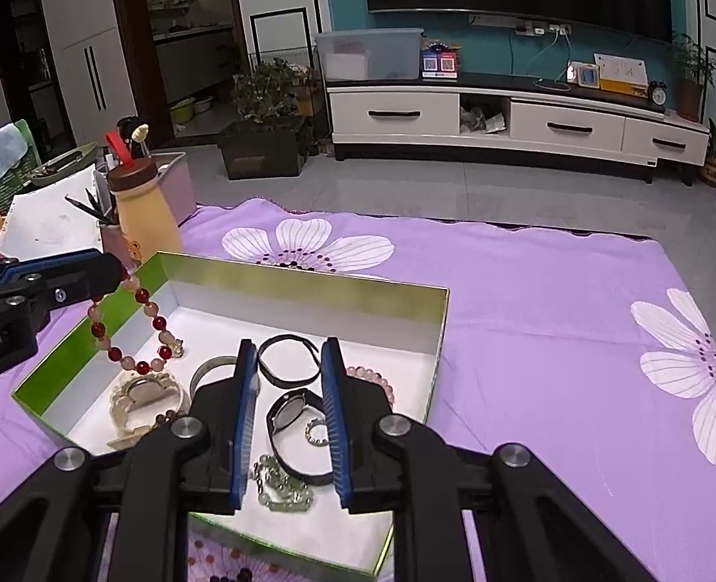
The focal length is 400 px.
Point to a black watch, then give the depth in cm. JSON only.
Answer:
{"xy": [292, 415], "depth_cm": 28.1}

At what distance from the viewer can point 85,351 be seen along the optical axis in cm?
27.6

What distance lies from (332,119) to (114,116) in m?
1.73

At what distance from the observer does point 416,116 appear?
5.425ft

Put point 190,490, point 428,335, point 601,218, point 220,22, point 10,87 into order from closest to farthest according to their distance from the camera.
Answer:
point 190,490 → point 428,335 → point 601,218 → point 10,87 → point 220,22

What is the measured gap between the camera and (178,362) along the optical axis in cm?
33.4

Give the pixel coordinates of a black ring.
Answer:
(288, 360)

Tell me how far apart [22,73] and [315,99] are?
3.15 metres

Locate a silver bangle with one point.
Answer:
(211, 370)

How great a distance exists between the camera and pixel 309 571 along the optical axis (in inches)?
6.65

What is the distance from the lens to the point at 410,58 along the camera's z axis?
150.2 centimetres

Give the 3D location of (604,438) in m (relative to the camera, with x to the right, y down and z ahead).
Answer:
(0.198, 0.118, 0.252)

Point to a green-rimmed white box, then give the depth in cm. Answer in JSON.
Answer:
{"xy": [311, 283], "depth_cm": 31.9}

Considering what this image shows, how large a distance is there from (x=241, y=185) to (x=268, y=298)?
1.57 meters

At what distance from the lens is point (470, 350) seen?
33.8cm

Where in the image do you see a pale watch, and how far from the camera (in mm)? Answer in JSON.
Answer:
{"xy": [143, 399], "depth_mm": 285}

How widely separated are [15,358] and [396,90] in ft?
5.81

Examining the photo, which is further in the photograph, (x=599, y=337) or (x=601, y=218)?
(x=601, y=218)

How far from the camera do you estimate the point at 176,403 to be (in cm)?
29.5

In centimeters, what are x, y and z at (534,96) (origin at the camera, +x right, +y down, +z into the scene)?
(81.5, -81.6, 147.2)

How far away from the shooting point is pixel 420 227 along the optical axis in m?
0.50

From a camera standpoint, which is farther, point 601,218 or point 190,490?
point 601,218
